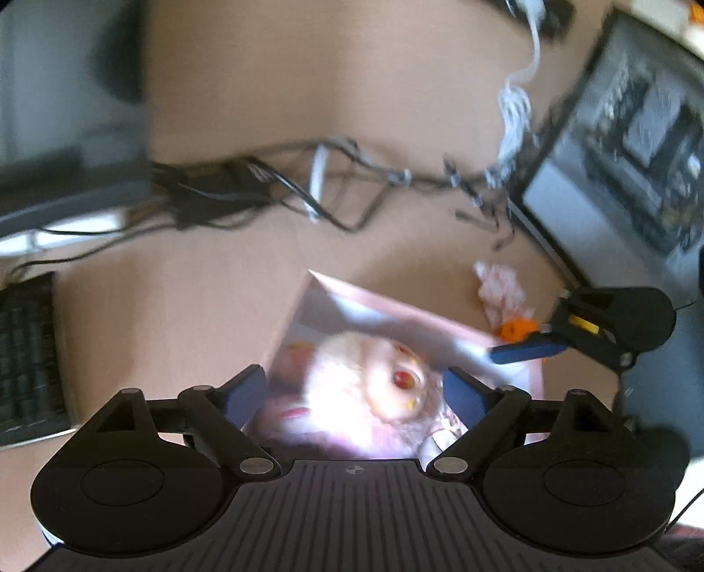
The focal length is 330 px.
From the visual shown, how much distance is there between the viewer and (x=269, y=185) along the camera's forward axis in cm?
34.6

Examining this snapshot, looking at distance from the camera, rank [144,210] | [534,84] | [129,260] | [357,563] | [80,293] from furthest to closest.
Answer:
1. [534,84]
2. [144,210]
3. [129,260]
4. [80,293]
5. [357,563]

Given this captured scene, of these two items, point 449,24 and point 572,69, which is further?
point 572,69

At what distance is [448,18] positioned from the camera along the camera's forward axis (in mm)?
276

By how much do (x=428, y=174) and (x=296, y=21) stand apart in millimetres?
300

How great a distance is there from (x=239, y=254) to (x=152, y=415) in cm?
24.3

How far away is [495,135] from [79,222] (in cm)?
57.4

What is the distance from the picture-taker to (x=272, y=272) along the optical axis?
0.996 ft

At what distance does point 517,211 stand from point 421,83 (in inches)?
10.10

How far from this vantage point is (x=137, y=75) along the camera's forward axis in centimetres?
13.9

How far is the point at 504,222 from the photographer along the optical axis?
1.564 feet

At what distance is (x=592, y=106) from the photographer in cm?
33.7

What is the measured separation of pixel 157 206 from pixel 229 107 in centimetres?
13.2

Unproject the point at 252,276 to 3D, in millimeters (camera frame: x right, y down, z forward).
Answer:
(-92, -15, 295)

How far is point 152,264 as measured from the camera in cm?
27.1

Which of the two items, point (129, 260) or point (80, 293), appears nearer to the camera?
point (80, 293)

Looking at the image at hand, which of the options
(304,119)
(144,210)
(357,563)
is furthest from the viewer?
(304,119)

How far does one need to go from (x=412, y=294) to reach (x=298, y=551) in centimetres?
30.2

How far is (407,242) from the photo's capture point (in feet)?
1.25

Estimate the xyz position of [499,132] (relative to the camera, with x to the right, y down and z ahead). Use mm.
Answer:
(233, -255, 448)

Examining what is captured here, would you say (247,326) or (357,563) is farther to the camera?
(247,326)

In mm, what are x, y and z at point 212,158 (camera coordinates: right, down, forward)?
(-161, -153, 333)

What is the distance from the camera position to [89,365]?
0.20 metres
